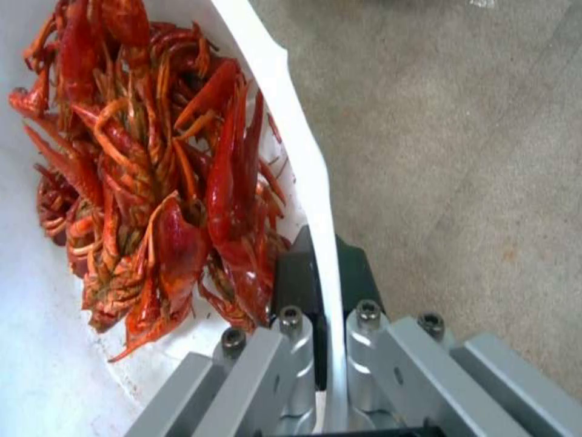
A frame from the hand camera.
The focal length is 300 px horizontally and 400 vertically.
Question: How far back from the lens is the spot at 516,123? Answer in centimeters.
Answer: 59.9 centimeters

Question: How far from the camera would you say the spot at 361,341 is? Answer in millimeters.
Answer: 87 millimeters

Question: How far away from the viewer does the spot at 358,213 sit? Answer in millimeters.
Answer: 692 millimeters

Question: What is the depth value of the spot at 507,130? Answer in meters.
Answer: 0.604 meters

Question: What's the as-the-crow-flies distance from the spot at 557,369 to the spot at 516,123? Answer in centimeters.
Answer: 40.0 centimeters

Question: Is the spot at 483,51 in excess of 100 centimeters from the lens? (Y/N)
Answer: N

